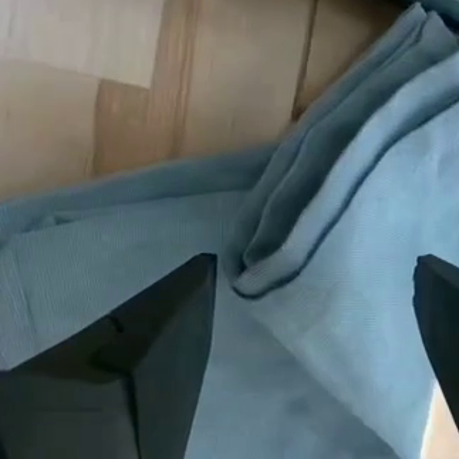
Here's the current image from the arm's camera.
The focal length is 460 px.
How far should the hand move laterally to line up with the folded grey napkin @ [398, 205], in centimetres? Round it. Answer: Roughly 2 cm right.
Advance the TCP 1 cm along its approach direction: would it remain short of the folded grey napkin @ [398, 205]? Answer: Yes
